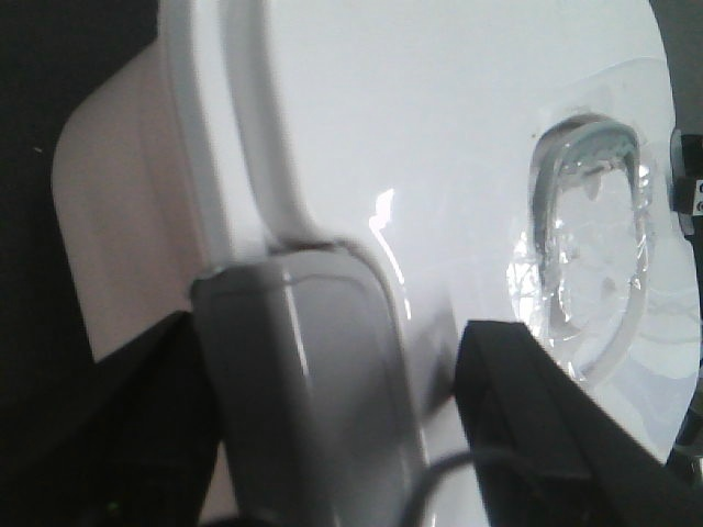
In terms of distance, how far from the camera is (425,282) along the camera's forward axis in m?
0.12

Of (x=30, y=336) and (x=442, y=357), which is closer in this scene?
(x=442, y=357)

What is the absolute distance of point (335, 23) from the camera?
0.355 ft

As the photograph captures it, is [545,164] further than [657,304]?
No

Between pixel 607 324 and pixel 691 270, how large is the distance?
12.9cm

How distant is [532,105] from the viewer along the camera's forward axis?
0.17 meters

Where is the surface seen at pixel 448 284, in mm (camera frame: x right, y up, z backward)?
(27, -11, -132)

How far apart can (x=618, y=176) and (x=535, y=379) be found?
0.17 m

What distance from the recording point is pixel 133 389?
0.09 metres

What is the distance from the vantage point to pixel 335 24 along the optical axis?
10.8cm

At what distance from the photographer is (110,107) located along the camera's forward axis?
0.15m

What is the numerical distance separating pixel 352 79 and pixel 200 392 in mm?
67

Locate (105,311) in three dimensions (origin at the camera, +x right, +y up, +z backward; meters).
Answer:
(-0.072, -0.022, -0.169)

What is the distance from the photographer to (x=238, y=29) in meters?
0.10

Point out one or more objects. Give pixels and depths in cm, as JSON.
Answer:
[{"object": "grey latch", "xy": [307, 373], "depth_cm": 9.5}]

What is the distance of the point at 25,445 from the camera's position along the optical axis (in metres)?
0.07

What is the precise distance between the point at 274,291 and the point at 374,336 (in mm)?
25

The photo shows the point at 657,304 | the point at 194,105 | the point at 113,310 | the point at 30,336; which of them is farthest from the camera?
the point at 657,304
